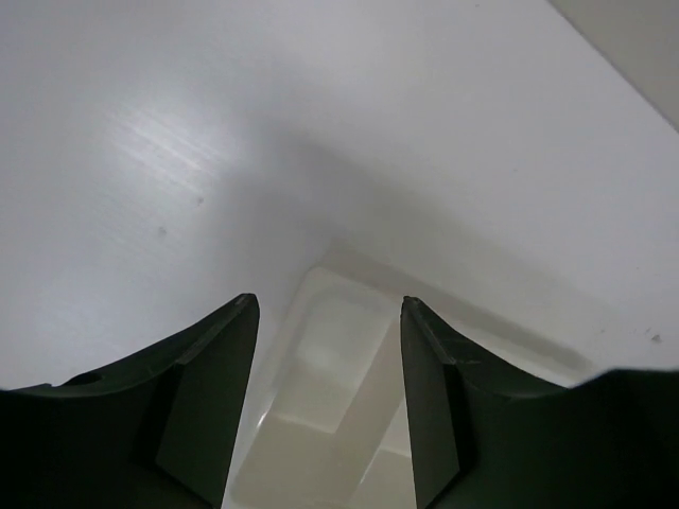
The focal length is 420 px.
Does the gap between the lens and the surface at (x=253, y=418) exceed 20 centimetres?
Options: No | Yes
Yes

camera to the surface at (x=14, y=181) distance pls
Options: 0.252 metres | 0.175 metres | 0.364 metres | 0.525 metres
0.252 metres

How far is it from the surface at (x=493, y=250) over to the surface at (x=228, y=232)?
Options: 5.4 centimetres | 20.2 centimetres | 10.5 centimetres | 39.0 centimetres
20.2 centimetres

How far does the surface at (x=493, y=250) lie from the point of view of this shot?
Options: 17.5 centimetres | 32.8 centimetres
32.8 centimetres

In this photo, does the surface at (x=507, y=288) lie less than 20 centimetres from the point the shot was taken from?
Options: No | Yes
No

